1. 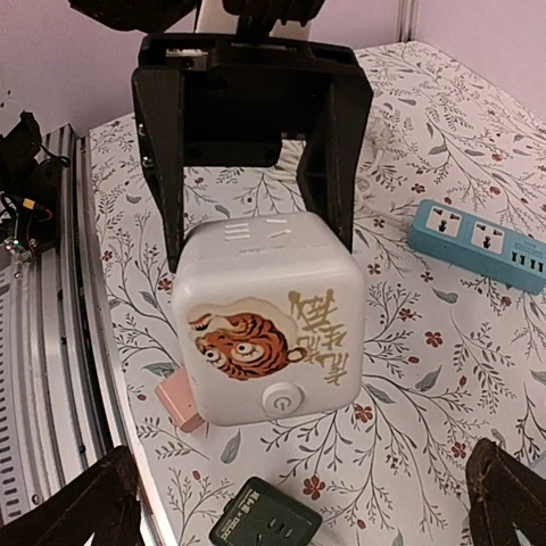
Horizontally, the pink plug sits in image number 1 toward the left.
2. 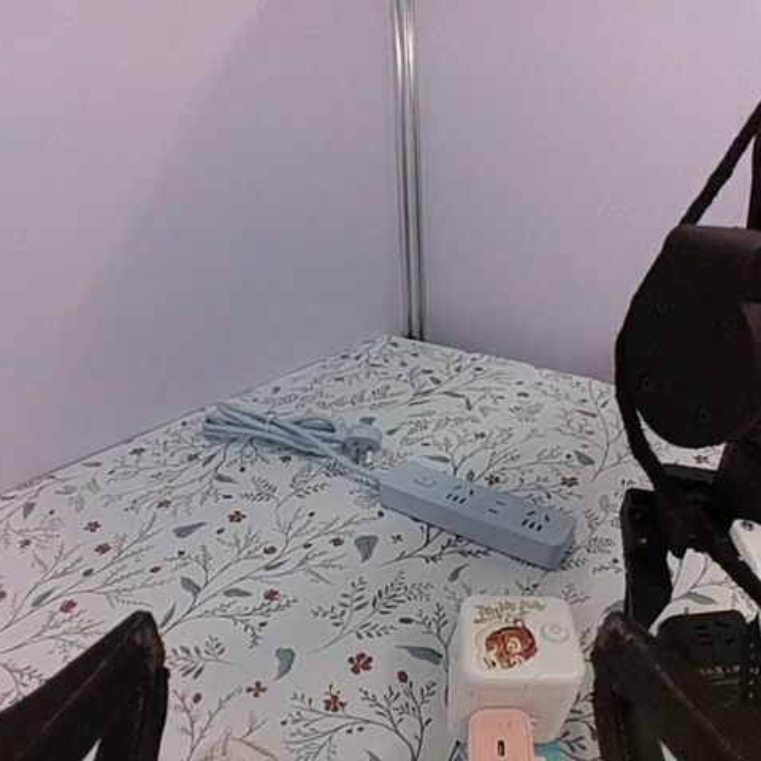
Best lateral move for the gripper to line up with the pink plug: right.
